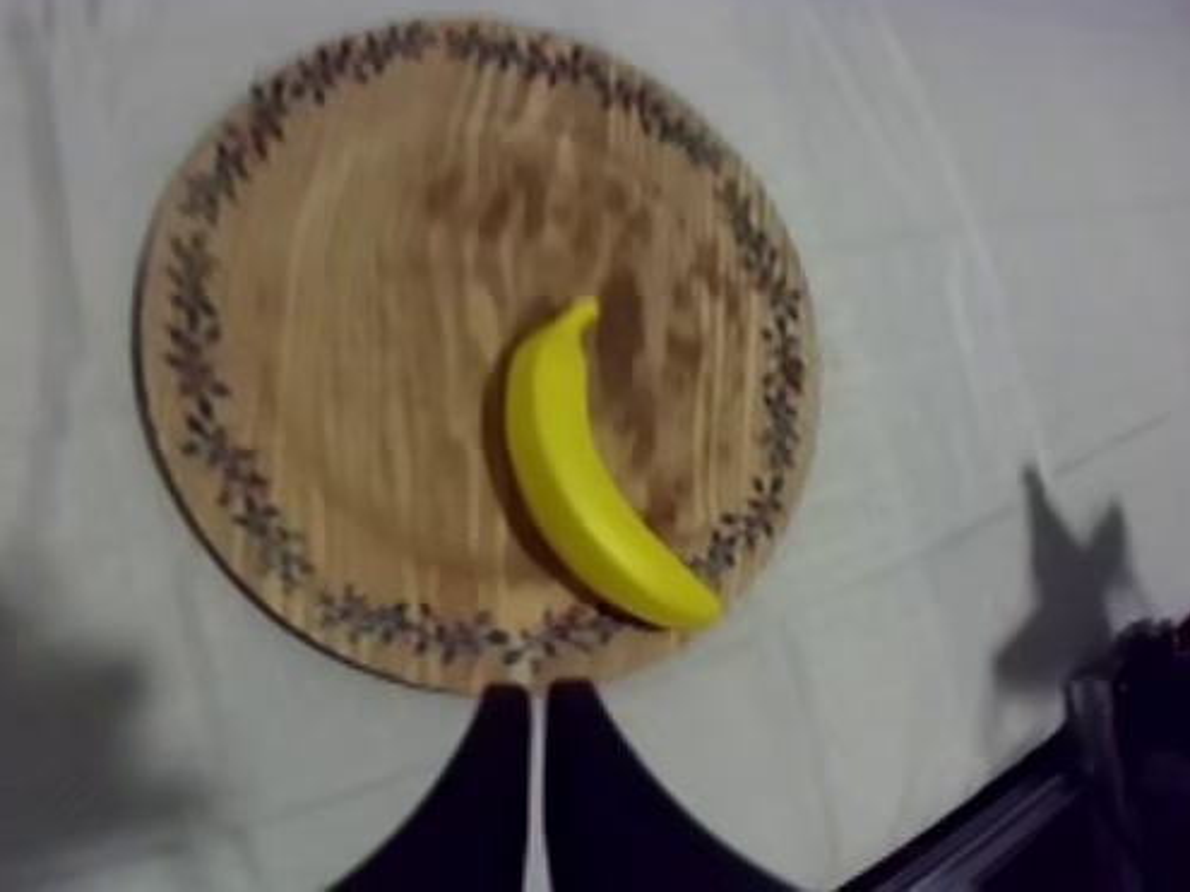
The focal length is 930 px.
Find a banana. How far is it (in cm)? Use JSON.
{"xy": [592, 482], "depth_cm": 40.0}
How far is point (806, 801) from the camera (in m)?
0.447
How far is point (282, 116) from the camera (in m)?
0.393
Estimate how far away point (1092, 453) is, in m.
0.555
